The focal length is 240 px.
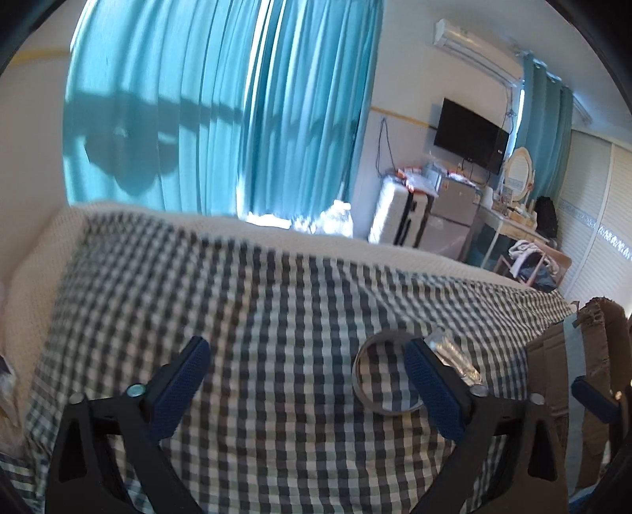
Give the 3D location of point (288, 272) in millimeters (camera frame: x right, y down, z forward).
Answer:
(-22, 2, 303)

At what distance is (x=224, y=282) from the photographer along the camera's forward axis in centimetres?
27.7

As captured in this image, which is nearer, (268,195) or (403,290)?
(403,290)

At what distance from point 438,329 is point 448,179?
5.152 feet

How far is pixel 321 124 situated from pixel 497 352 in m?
1.935

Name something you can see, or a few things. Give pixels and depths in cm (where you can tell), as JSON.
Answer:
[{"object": "white suitcase", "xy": [399, 218], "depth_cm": 154.7}, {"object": "cream blanket", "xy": [31, 276]}, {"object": "wall TV", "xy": [469, 134], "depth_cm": 140.1}, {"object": "packet", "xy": [454, 356], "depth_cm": 20.2}, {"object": "tape ring", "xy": [367, 379]}, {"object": "box", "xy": [576, 356]}]

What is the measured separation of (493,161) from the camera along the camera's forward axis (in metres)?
1.480

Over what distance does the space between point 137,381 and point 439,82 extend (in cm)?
229.5

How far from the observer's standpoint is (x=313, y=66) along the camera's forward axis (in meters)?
1.406

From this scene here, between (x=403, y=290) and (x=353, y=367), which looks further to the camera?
(x=403, y=290)

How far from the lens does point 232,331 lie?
249mm

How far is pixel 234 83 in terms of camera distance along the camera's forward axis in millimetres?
1251

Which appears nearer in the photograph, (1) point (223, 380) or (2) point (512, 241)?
(1) point (223, 380)

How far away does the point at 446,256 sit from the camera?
1.693 metres

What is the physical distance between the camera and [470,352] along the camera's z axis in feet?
0.752

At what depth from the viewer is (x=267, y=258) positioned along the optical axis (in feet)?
1.000

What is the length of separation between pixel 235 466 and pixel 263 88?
6.948 feet

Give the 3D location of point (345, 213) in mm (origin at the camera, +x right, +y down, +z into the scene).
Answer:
(251, -363, 1498)
